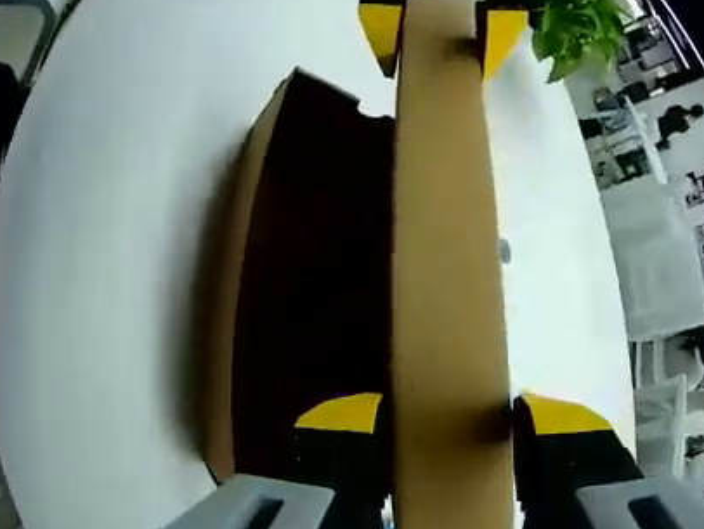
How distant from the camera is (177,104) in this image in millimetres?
278

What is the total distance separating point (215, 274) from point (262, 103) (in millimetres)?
172

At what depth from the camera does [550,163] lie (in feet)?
2.21

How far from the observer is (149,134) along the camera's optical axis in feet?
0.86

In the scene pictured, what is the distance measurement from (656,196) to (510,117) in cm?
61.1

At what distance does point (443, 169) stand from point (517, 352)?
0.42m

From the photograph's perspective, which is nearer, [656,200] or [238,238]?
[238,238]

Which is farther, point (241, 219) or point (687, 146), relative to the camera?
point (687, 146)

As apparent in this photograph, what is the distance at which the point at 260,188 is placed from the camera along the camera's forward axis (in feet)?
0.70

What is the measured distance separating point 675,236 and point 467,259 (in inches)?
42.18

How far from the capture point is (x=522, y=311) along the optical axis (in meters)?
0.49

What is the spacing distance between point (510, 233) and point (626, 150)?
355.7 centimetres

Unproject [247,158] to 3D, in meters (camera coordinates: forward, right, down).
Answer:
(0.284, -0.089, -0.083)

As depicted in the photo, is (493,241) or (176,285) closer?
(493,241)

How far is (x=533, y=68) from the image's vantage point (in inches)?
30.56

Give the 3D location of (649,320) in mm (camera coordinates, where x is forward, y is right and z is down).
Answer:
(769, 817, 181)

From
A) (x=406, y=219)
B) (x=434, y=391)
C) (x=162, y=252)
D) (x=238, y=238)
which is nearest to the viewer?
(x=434, y=391)

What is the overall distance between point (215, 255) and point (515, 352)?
40.3cm

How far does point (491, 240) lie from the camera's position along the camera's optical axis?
0.12 metres

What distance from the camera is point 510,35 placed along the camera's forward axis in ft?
0.46

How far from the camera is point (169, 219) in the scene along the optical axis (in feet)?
0.86

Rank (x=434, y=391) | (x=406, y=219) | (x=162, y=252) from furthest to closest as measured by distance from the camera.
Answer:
(x=162, y=252), (x=406, y=219), (x=434, y=391)

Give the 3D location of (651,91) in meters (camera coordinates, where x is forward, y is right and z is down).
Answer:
(3.226, 3.873, -2.316)
